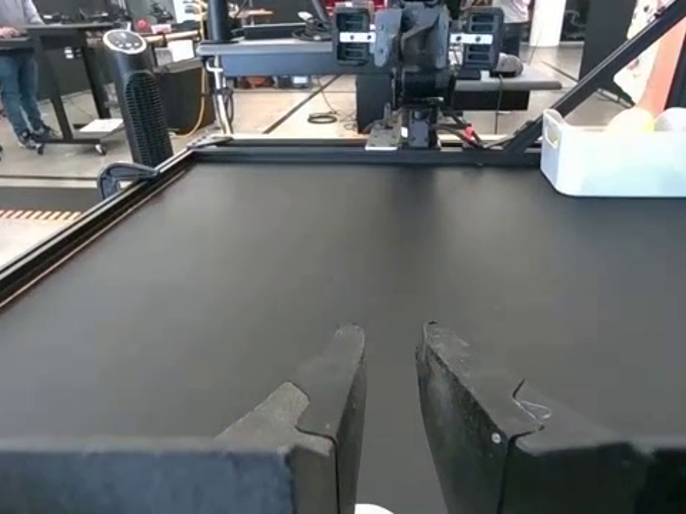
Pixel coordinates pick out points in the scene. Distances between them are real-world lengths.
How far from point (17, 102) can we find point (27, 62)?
1.058 ft

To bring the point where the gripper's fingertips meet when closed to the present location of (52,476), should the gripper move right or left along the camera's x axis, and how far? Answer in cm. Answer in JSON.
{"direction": "left", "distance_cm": 3.4}

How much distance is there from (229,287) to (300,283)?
0.209 feet

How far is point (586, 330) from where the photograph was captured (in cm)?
34.2

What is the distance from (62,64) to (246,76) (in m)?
3.802

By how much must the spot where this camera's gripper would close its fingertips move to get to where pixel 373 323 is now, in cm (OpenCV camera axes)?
(1.2, 3.2, 25.0)

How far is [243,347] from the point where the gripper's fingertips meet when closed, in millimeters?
251

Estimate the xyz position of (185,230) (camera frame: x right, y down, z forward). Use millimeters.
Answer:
(-177, -29, 522)

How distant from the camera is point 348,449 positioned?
0.068m

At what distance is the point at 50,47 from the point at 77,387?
13.734ft

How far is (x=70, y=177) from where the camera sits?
3.285 metres

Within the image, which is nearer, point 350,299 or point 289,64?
point 350,299

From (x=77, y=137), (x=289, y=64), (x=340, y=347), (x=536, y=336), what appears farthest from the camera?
(x=77, y=137)

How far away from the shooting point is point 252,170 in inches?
27.49

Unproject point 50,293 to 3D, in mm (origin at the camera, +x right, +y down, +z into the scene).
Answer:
(-262, 33, 416)

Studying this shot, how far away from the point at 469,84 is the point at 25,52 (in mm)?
3985

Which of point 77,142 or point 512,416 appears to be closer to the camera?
point 512,416

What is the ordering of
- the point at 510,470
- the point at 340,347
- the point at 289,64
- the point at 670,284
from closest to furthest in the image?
the point at 510,470 < the point at 340,347 < the point at 670,284 < the point at 289,64

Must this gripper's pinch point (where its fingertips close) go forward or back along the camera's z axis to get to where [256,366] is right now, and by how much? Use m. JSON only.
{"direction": "forward", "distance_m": 0.212}

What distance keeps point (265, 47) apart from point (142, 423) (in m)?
0.914

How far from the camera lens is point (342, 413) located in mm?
64

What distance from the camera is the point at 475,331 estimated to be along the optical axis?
34.6cm

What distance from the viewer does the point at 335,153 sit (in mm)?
723

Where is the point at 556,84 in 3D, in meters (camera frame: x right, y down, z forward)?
(0.455, -0.366, 0.976)

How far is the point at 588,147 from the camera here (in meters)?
0.538

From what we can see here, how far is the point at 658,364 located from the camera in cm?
30.7

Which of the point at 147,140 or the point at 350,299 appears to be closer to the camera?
the point at 350,299
